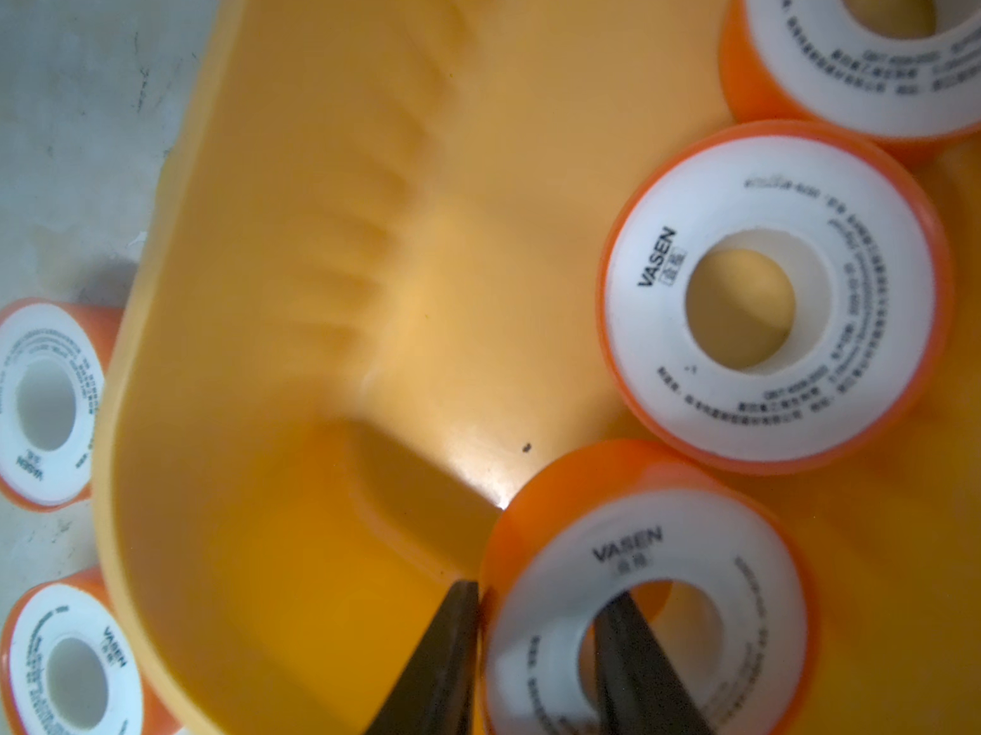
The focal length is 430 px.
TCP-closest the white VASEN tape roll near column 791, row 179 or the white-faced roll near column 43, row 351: the white VASEN tape roll
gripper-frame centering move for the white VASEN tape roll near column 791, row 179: 56 mm to the right, then 80 mm up
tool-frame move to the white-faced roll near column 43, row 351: 167 mm to the left, then 25 mm up, then 70 mm forward
